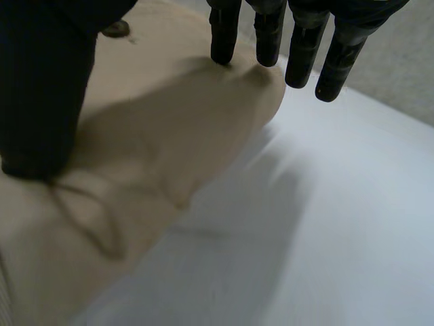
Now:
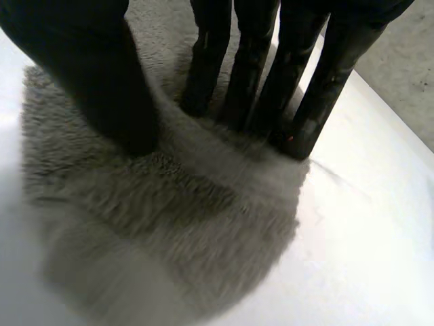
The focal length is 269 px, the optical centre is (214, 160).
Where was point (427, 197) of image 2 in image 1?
[400, 183]
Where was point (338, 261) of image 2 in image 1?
out of view
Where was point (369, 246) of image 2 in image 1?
out of view
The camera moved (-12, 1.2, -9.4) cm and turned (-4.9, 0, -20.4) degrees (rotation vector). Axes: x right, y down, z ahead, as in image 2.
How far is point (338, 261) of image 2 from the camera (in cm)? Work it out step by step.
Match in image 1: out of view, so can't triangulate
Depth by eye ≈ 17.4 cm
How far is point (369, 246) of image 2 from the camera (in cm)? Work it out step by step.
Match in image 1: out of view, so can't triangulate
Depth by eye ≈ 20.5 cm
